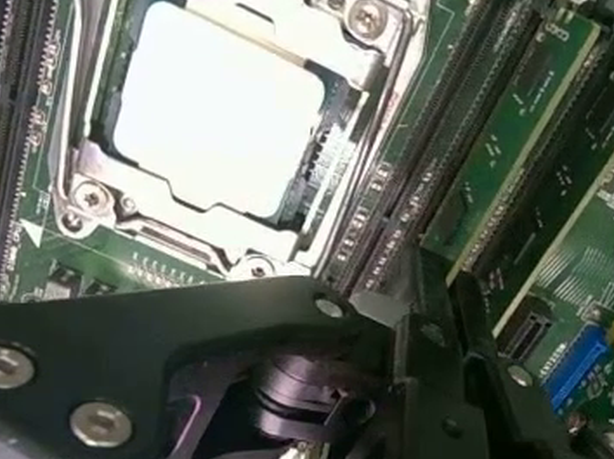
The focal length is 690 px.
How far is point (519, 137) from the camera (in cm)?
16.4
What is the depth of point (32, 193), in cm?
18.1
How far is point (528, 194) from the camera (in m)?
0.171
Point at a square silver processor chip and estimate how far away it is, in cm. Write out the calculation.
Position in the image: (219, 115)
Endpoints: (126, 79), (302, 158)
Apparent size = √((302 − 126)² + (158 − 79)²) = 193 px
True size ≈ 4.4 cm
Distance from the camera = focal length × true size ÷ apparent size = 690 × 4.4 ÷ 193 = 15.7 cm
